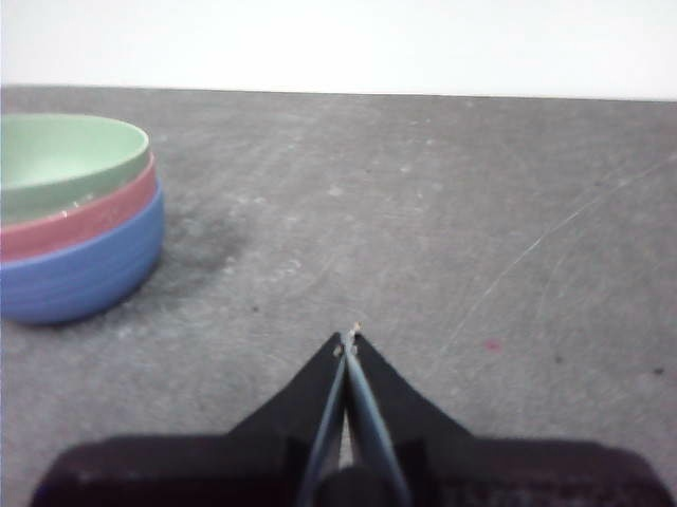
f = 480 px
Tell me the along-axis distance from the gripper's tips to the green bowl near x=65, y=161. Give it in cm.
around 25.9 centimetres
how much to nudge the hand left or right for the green bowl near x=65, y=161
Give it in cm.
left 21.9 centimetres
fingers to the blue bowl near x=74, y=282 how far
Give it in cm.
around 22.1 centimetres
vertical offset of the green bowl near x=65, y=161 from the tool axis in the gripper's frame in cm?
up 0.4 centimetres
